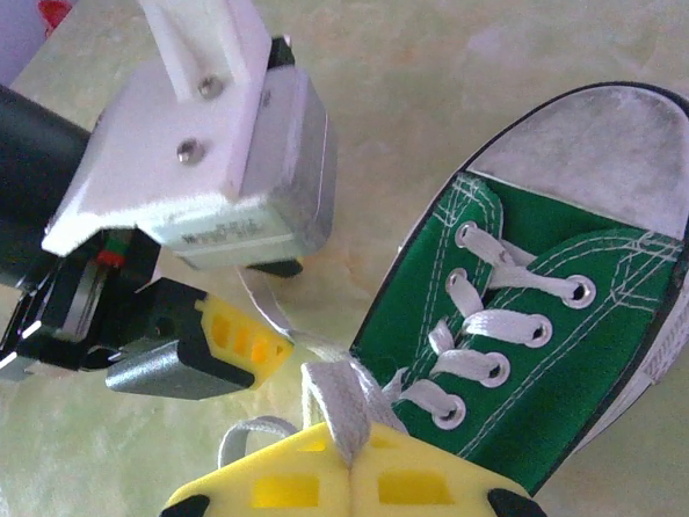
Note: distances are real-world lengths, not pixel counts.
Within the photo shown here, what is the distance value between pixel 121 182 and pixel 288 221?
0.04m

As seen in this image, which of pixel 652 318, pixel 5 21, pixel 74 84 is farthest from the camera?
pixel 5 21

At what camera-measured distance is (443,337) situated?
134 mm

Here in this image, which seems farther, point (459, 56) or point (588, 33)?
point (459, 56)

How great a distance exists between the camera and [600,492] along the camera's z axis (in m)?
0.14

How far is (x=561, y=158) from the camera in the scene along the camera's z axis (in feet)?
0.45

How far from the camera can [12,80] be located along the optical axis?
0.56 m

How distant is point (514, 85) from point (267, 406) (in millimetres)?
185

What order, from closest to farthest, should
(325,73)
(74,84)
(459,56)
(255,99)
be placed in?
(255,99)
(459,56)
(325,73)
(74,84)

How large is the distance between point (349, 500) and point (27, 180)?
0.12 metres

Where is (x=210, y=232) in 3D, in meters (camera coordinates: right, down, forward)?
(-0.029, -0.006, 0.098)

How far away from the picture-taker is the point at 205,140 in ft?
0.31

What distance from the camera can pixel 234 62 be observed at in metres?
0.10

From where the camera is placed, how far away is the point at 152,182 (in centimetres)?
9.7

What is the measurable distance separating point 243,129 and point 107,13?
46.4 centimetres

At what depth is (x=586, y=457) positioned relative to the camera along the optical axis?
0.14 meters

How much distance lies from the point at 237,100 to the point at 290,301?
5.20 inches

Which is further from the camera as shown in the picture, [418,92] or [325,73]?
[325,73]

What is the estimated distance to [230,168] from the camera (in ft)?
0.29

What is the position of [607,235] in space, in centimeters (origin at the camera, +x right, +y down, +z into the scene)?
(7.3, -0.6, 12.5)

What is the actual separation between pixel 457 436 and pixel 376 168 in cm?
13.8

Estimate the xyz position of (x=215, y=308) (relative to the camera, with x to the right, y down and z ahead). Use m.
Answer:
(-0.044, 0.017, 0.152)

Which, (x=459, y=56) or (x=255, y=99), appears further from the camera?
(x=459, y=56)
